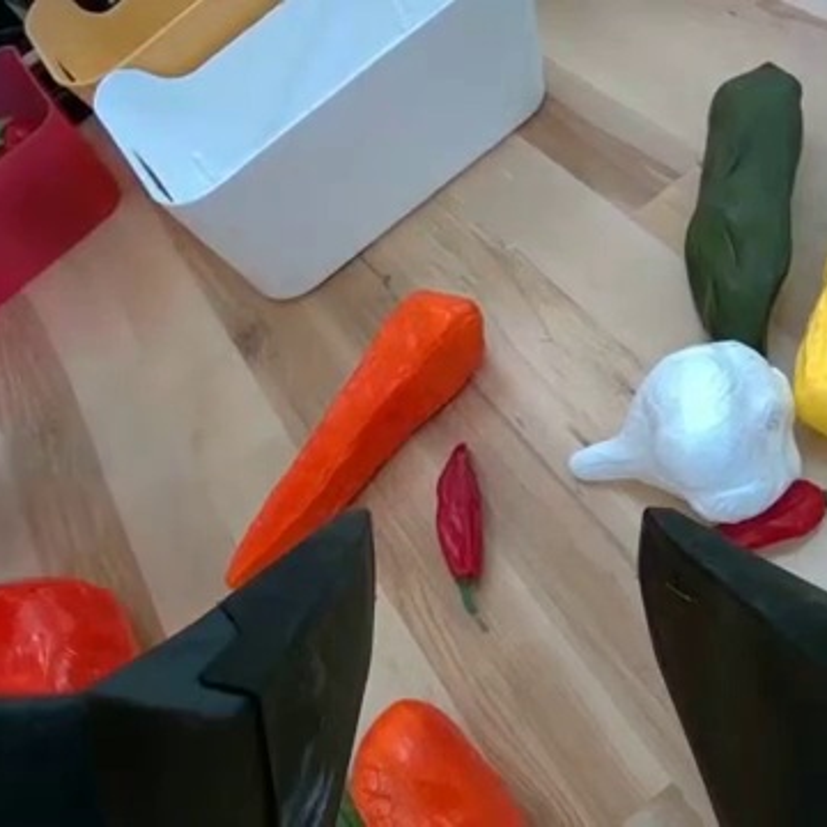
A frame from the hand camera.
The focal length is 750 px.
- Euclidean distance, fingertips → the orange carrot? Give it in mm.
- 188 millimeters
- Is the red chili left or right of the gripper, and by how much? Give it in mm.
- left 3 millimeters
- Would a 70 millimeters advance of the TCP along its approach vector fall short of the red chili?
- yes
